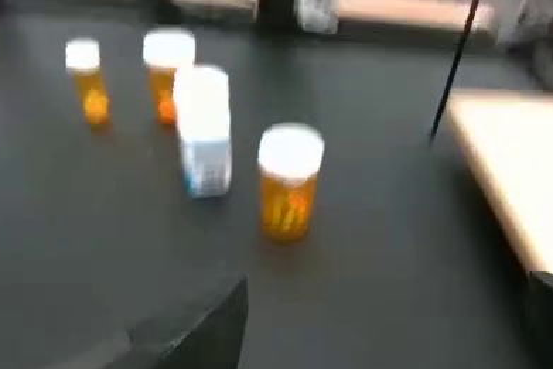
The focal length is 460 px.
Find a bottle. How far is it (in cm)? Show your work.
Location: (202, 81)
Edge pixels: (179, 132), (229, 130)
Apparent span = √((229 − 179)² + (132 − 130)²) = 50 px
Actual span ≈ 3.7 cm
Distance = focal length × actual span ÷ apparent span = 460 × 3.7 ÷ 50 = 34.0 cm
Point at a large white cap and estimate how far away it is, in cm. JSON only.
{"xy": [79, 53], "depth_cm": 39.0}
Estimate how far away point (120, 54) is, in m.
0.517
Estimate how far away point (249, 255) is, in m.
0.336
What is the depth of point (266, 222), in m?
0.354
